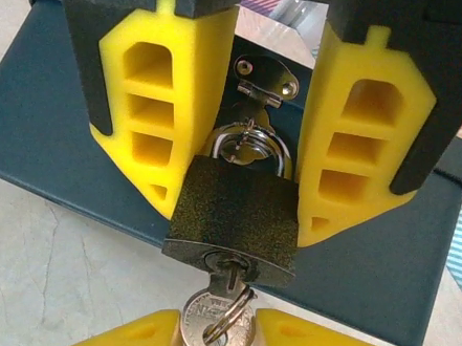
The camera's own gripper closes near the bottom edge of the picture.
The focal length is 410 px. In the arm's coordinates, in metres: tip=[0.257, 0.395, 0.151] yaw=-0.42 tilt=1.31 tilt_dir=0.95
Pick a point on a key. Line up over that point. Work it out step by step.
Key: at (216, 317)
Where the gripper would land: (217, 331)
Error right in the picture ≈ -0.003 m
Error up in the picture ≈ 0.001 m
Picture right, in the arm's axes = (cos(yaw), sin(yaw)) = (cos(-0.42), sin(-0.42)) = (0.913, -0.408)
Picture up, in the arm's axes = (-sin(yaw), cos(yaw)) = (0.408, 0.913)
Move = error right * picture right + error up * picture up = -0.003 * (0.913, -0.408) + 0.001 * (0.408, 0.913) = (-0.002, 0.002) m
New position = tip + move = (0.257, 0.395) + (-0.002, 0.002) = (0.255, 0.397) m
Length of the move = sqrt((-0.002)^2 + 0.002^2) = 0.003 m
Lined up to begin with (within 0.02 m)? 0.003 < 0.02, so yes
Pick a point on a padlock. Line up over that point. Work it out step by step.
Padlock: at (232, 222)
Where the gripper would land: (217, 331)
Error right in the picture ≈ -0.005 m, after correcting for the viewing angle (in raw pixels, the point is right of the landing spot)
Error up in the picture ≈ 0.019 m
Picture right, in the arm's axes = (cos(yaw), sin(yaw)) = (cos(-0.42), sin(-0.42)) = (0.913, -0.408)
Picture up, in the arm's axes = (-sin(yaw), cos(yaw)) = (0.408, 0.913)
Move = error right * picture right + error up * picture up = -0.005 * (0.913, -0.408) + 0.019 * (0.408, 0.913) = (0.003, 0.019) m
New position = tip + move = (0.257, 0.395) + (0.003, 0.019) = (0.260, 0.414) m
Length of the move = sqrt(0.003^2 + 0.019^2) = 0.019 m
Lined up to begin with (within 0.02 m)? 0.019 < 0.02, so yes
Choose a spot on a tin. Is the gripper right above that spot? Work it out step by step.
Tin: at (38, 124)
Where the gripper would land: (217, 331)
Error right in the picture ≈ -0.052 m
Error up in the picture ≈ 0.061 m
Picture right, in the arm's axes = (cos(yaw), sin(yaw)) = (cos(-0.42), sin(-0.42)) = (0.913, -0.408)
Picture up, in the arm's axes = (-sin(yaw), cos(yaw)) = (0.408, 0.913)
Move = error right * picture right + error up * picture up = -0.052 * (0.913, -0.408) + 0.061 * (0.408, 0.913) = (-0.023, 0.077) m
New position = tip + move = (0.257, 0.395) + (-0.023, 0.077) = (0.234, 0.472) m
Length of the move = sqrt((-0.023)^2 + 0.077^2) = 0.080 m
Lined up (within 0.02 m)? 0.080 >= 0.02, so no
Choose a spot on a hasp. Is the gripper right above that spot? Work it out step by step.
Hasp: at (264, 81)
Where the gripper would land: (217, 331)
Error right in the picture ≈ 0.000 m
Error up in the picture ≈ 0.070 m
Picture right, in the arm's axes = (cos(yaw), sin(yaw)) = (cos(-0.42), sin(-0.42)) = (0.913, -0.408)
Picture up, in the arm's axes = (-sin(yaw), cos(yaw)) = (0.408, 0.913)
Move = error right * picture right + error up * picture up = 0.000 * (0.913, -0.408) + 0.070 * (0.408, 0.913) = (0.029, 0.064) m
New position = tip + move = (0.257, 0.395) + (0.029, 0.064) = (0.286, 0.459) m
Length of the move = sqrt(0.029^2 + 0.064^2) = 0.070 m
Lined up (within 0.02 m)? 0.070 >= 0.02, so no
